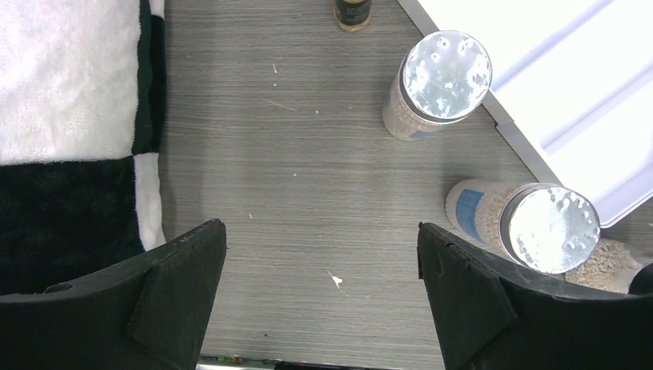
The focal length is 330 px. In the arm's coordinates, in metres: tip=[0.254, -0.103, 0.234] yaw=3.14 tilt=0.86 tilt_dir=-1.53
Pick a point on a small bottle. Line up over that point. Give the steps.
Small bottle: at (354, 22)
Where the gripper would land: (334, 200)
Gap right in the picture ≈ 0.023 m
Gap up in the picture ≈ 0.181 m
Picture right, in the arm's axes = (cos(yaw), sin(yaw)) = (cos(3.14), sin(3.14)) = (-1.000, 0.002)
Picture up, in the arm's axes = (-sin(yaw), cos(yaw)) = (-0.002, -1.000)
Move = gap right × picture right + gap up × picture up = 0.023 × (-1.000, 0.002) + 0.181 × (-0.002, -1.000) = (-0.023, -0.181) m
Target = tip + move = (0.254, -0.103) + (-0.023, -0.181) = (0.231, -0.284) m
Distance to move = √((-0.023)² + (-0.181)²) = 0.182 m
Lined up before the move (within 0.02 m)? 0.182 ≥ 0.02, so no
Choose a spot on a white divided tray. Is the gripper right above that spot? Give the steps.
White divided tray: at (567, 103)
Where the gripper would land: (334, 200)
Gap right in the picture ≈ 0.243 m
Gap up in the picture ≈ 0.100 m
Picture right, in the arm's axes = (cos(yaw), sin(yaw)) = (cos(3.14), sin(3.14)) = (-1.000, 0.002)
Picture up, in the arm's axes = (-sin(yaw), cos(yaw)) = (-0.002, -1.000)
Move = gap right × picture right + gap up × picture up = 0.243 × (-1.000, 0.002) + 0.100 × (-0.002, -1.000) = (-0.243, -0.100) m
Target = tip + move = (0.254, -0.103) + (-0.243, -0.100) = (0.011, -0.203) m
Distance to move = √((-0.243)² + (-0.100)²) = 0.263 m
Lined up (within 0.02 m)? 0.263 ≥ 0.02, so no
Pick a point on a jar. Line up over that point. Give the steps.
Jar: at (531, 221)
Where the gripper would land: (334, 200)
Gap right in the picture ≈ 0.130 m
Gap up in the picture ≈ -0.006 m
Picture right, in the arm's axes = (cos(yaw), sin(yaw)) = (cos(3.14), sin(3.14)) = (-1.000, 0.002)
Picture up, in the arm's axes = (-sin(yaw), cos(yaw)) = (-0.002, -1.000)
Move = gap right × picture right + gap up × picture up = 0.130 × (-1.000, 0.002) + (-0.006) × (-0.002, -1.000) = (-0.130, 0.006) m
Target = tip + move = (0.254, -0.103) + (-0.130, 0.006) = (0.124, -0.097) m
Distance to move = √((-0.130)² + 0.006²) = 0.130 m
Lined up before the move (within 0.02 m)? 0.130 ≥ 0.02, so no
